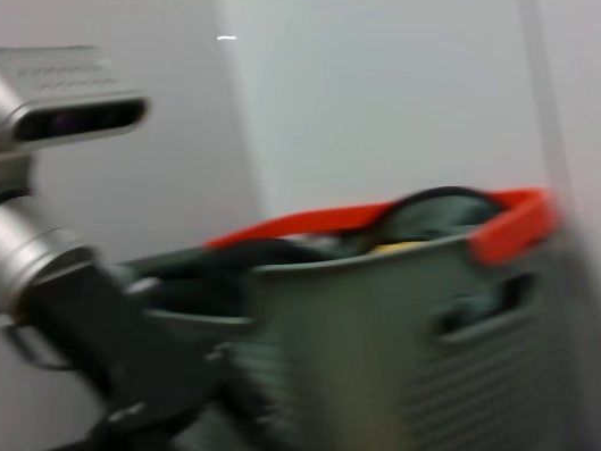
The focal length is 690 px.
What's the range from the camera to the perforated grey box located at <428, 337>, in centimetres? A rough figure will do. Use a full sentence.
From the viewpoint of this photo, the perforated grey box located at <428, 337> is 45 cm away.
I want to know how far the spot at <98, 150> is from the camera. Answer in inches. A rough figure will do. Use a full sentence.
The spot at <98, 150> has a depth from the camera of 29 in.
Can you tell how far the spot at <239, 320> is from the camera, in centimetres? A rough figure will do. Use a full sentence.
The camera sees the spot at <239, 320> at a depth of 47 cm.
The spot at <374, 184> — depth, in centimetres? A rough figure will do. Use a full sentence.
The camera is separated from the spot at <374, 184> by 70 cm.
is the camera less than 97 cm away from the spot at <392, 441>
yes
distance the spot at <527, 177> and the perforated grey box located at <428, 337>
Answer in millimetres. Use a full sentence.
The Euclidean distance from the spot at <527, 177> to the perforated grey box located at <428, 337> measures 195 mm.
